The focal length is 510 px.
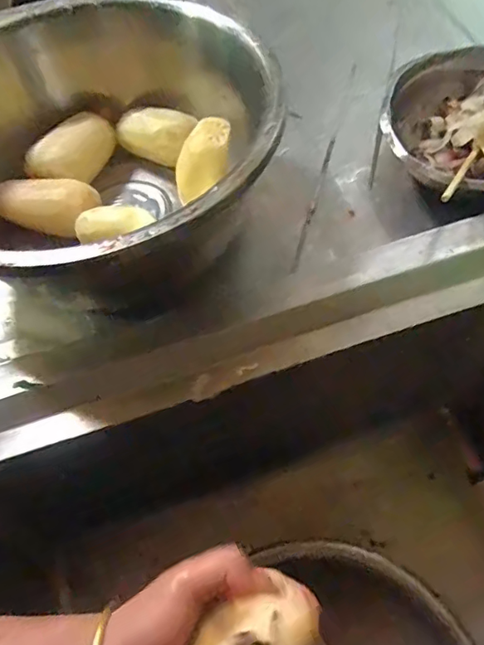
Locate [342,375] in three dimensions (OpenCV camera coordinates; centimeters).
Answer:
(9.8, 5.2, 49.3)

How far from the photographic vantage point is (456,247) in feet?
1.42

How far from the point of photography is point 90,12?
0.51 meters

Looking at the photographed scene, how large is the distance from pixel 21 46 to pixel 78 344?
351 mm

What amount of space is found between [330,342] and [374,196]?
191 mm

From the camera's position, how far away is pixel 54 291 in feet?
1.41

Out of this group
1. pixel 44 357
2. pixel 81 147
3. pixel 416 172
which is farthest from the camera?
pixel 81 147

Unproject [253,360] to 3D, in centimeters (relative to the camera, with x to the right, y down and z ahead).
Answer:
(1.0, 3.0, 40.6)

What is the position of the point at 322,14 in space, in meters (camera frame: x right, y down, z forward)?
(0.119, -0.455, 0.759)

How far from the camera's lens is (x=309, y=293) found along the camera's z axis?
0.43 m

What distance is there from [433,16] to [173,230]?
62.6cm

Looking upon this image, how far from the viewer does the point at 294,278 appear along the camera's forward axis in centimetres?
45.2

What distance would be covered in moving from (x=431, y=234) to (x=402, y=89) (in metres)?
0.19

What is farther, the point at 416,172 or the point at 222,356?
the point at 416,172

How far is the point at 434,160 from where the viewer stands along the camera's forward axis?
50.7cm

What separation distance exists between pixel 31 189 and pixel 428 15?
0.60 metres

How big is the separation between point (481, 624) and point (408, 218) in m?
0.45

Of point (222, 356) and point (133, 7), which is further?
point (133, 7)

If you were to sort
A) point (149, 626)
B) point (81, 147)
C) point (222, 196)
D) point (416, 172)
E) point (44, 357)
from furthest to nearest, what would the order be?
point (81, 147)
point (416, 172)
point (44, 357)
point (222, 196)
point (149, 626)

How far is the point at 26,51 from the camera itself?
556 mm

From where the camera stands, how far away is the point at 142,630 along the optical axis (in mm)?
275

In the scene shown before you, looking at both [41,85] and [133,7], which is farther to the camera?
[41,85]

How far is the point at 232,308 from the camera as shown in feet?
1.41
